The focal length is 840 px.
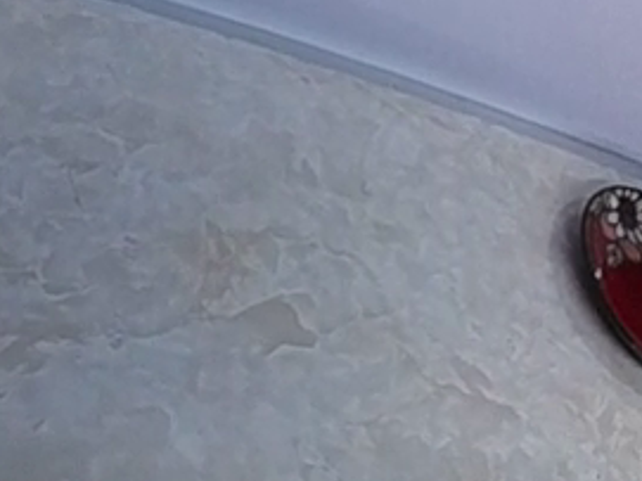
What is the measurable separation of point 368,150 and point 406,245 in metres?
0.066

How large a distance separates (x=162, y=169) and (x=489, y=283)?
0.651ft

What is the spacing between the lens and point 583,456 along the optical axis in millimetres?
439

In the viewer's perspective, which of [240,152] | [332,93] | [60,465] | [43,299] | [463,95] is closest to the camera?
[60,465]

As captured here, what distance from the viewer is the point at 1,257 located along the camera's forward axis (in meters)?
0.346

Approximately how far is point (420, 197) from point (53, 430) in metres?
0.262

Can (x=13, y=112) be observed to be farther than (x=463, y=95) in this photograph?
No

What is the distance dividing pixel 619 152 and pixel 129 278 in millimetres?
447

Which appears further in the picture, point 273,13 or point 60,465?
point 273,13

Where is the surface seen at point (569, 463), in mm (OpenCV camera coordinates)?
(136, 121, 432)

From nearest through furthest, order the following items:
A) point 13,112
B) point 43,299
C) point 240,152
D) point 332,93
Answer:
point 43,299 < point 13,112 < point 240,152 < point 332,93

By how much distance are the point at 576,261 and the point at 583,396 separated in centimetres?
10.2

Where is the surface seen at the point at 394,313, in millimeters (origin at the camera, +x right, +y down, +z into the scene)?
(38, 38, 432)

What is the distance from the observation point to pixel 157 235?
392 mm

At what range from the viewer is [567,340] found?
0.486 m

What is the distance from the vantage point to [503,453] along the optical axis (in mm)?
415

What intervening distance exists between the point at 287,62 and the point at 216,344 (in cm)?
20.4

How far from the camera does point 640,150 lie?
659mm

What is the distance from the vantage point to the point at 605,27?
1.810ft

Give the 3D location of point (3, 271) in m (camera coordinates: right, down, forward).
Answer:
(-0.137, 0.014, 0.343)

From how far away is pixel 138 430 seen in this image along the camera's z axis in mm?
334

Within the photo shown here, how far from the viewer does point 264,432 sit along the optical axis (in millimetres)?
360

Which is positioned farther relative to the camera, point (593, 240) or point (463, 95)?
point (463, 95)
